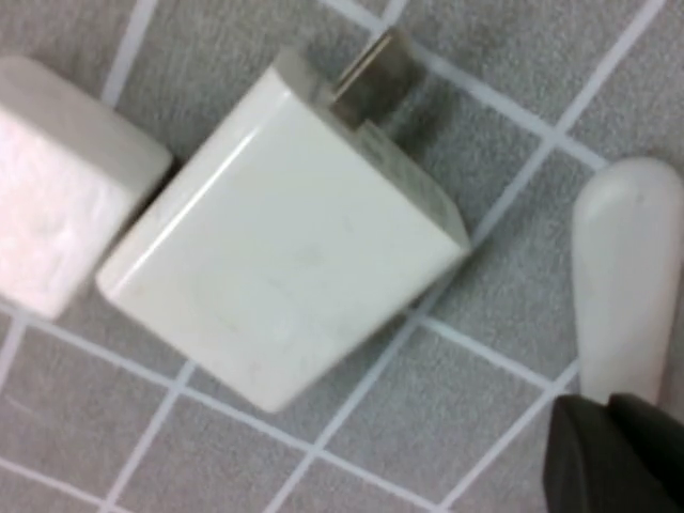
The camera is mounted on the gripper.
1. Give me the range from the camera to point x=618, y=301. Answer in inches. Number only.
5.4
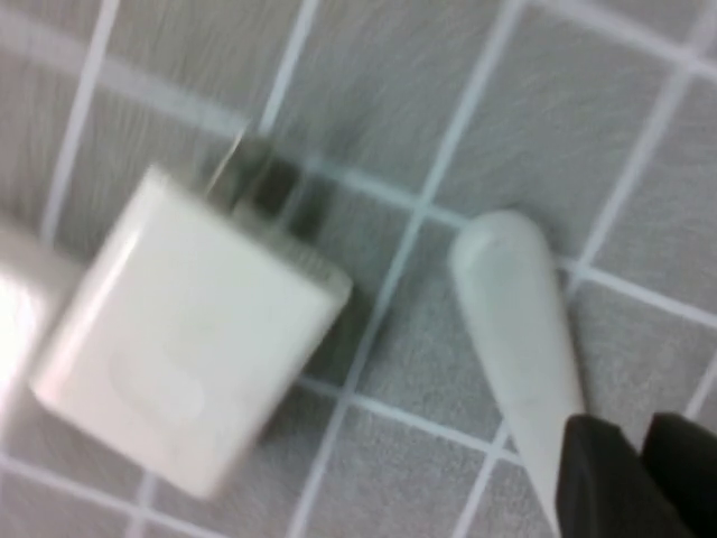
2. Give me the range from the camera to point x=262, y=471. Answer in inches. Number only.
6.9
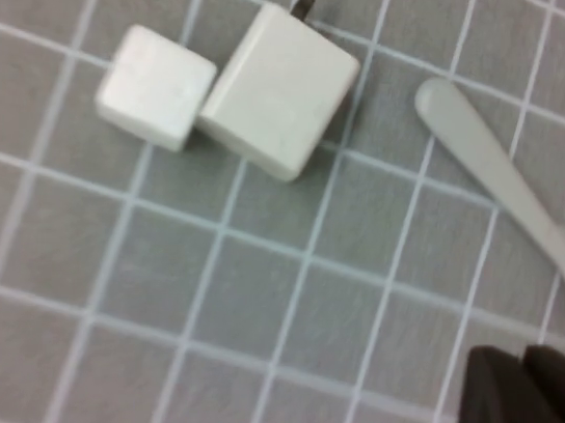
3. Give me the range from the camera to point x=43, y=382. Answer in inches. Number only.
9.6
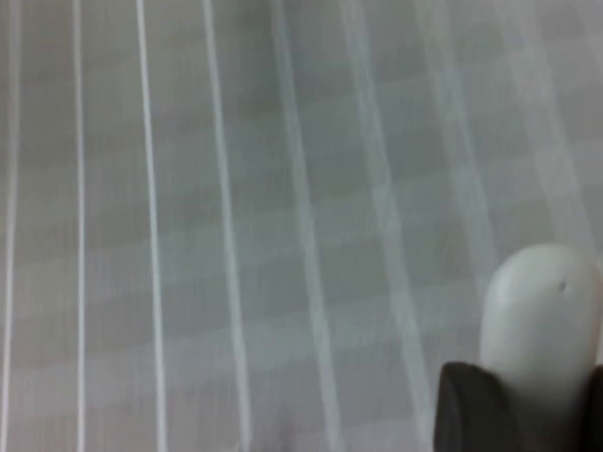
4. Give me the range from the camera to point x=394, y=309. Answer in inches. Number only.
11.6
